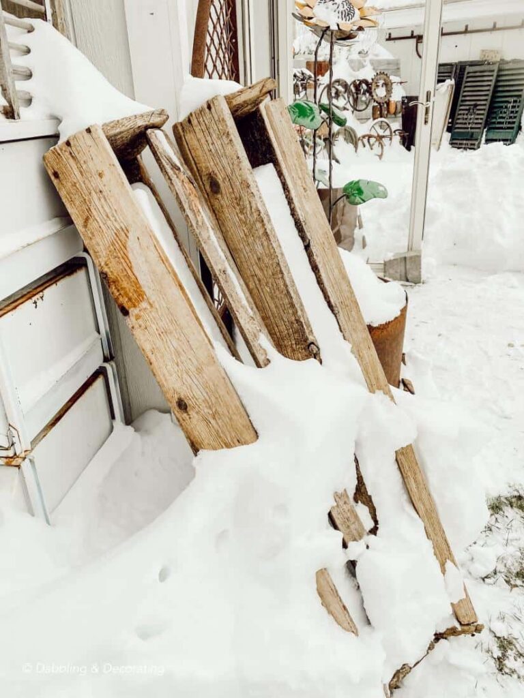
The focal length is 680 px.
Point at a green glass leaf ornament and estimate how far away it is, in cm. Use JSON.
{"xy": [364, 191], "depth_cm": 267.6}
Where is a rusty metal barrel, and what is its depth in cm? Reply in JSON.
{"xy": [390, 345], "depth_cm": 211.1}
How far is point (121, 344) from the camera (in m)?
1.911
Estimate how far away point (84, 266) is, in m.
1.706
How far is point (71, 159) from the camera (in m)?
1.426
